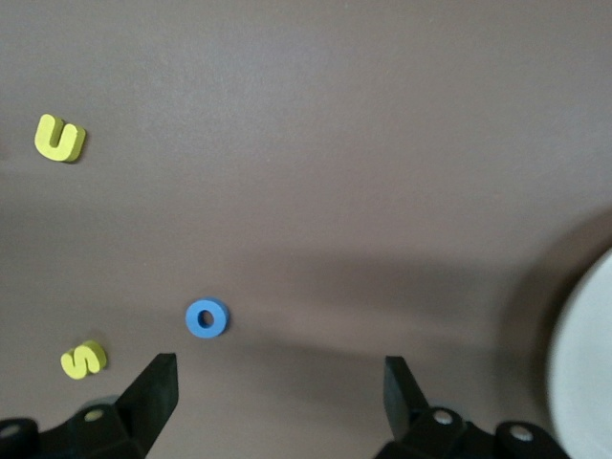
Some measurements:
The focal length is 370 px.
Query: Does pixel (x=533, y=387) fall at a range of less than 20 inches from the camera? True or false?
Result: True
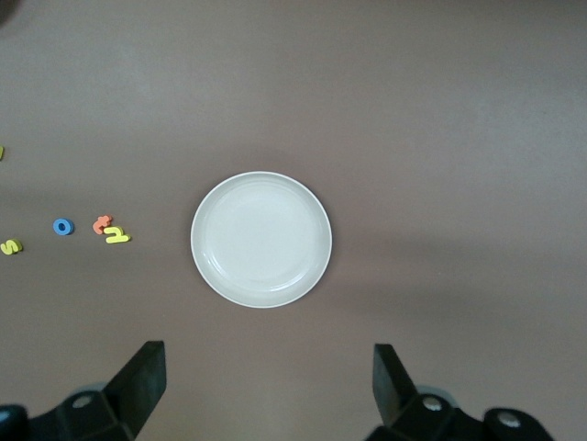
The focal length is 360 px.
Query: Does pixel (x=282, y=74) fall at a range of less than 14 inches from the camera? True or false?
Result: False
